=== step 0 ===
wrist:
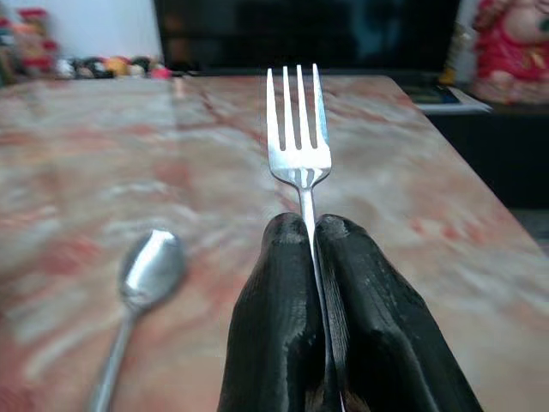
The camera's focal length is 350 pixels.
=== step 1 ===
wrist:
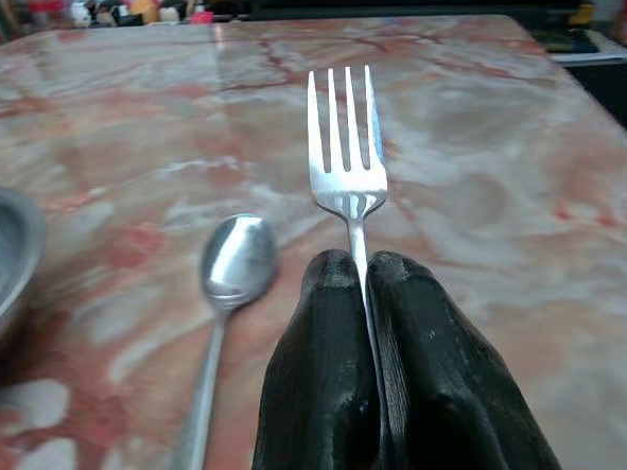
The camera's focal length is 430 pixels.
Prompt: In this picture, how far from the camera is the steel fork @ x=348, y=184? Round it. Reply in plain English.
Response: Approximately 5 inches.

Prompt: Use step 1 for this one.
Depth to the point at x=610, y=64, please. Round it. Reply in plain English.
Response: Maybe 36 inches.

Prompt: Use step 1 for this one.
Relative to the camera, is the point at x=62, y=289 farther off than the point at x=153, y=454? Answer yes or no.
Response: Yes

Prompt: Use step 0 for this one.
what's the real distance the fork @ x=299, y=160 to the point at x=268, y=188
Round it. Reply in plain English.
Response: Approximately 8 inches.

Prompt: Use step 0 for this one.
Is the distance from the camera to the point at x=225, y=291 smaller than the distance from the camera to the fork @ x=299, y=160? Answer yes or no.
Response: No

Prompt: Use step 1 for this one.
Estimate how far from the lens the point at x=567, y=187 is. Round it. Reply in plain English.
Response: Maybe 11 inches.

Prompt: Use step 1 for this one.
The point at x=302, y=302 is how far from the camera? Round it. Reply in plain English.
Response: Maybe 3 inches.

